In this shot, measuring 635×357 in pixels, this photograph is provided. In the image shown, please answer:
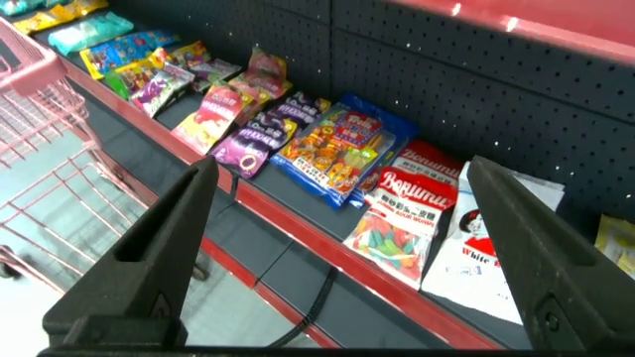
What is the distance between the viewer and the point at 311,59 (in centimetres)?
71.2

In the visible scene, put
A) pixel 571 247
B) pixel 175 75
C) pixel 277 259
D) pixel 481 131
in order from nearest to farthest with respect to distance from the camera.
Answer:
1. pixel 571 247
2. pixel 481 131
3. pixel 175 75
4. pixel 277 259

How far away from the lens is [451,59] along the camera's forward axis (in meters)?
0.53

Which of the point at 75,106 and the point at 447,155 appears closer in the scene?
the point at 75,106

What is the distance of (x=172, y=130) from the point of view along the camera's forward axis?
70.6 cm

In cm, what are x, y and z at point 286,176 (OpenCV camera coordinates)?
(-5.7, -0.7, 59.9)

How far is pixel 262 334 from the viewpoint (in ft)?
3.05

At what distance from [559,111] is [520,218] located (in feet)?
1.67

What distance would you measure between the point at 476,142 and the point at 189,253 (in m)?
0.61

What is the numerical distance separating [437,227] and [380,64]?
321 millimetres

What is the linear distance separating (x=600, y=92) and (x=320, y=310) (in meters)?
0.71

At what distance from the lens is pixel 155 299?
77mm

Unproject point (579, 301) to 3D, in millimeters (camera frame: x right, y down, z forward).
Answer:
(55, 26, 69)

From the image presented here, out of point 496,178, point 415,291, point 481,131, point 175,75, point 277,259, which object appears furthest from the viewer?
point 277,259

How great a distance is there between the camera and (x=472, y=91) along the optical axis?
54.1 cm

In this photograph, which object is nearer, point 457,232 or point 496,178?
point 496,178

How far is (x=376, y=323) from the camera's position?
817 mm

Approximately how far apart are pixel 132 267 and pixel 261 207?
1.717ft

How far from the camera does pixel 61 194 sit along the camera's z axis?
1.25 m

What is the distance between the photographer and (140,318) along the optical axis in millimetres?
65

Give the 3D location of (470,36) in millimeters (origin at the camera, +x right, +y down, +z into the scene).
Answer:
(231, -217, 490)

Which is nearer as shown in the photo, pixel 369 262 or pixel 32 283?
pixel 369 262

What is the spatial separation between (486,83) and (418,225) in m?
0.25
